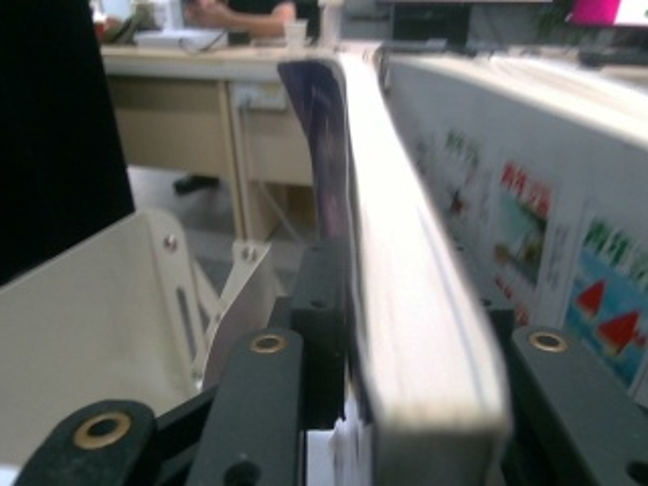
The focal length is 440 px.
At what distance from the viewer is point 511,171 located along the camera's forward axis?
0.113 m

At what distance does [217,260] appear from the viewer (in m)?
1.739

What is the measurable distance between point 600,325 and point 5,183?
60.81 inches

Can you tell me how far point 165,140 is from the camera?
1.604 metres

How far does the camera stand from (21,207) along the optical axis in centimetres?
133.7

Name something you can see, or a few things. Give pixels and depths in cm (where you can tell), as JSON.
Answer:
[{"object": "held book", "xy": [420, 304]}, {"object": "picture-covered book", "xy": [563, 233], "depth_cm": 9.6}]

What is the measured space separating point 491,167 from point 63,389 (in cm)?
23.0

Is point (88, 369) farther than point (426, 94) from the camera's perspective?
Yes

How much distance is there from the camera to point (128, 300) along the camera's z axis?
263mm

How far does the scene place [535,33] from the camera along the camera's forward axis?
157.7cm

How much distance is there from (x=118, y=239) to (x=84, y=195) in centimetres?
127.0

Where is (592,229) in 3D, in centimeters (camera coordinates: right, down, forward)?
(5.5, -0.3, 8.8)

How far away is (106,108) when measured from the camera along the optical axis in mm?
1212

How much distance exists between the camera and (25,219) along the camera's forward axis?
1367 mm

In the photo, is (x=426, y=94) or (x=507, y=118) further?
(x=426, y=94)

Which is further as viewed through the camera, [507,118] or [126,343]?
[126,343]

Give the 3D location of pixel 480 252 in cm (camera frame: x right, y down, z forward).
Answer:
(4.7, 0.3, 13.1)

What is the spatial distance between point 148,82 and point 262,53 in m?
0.393
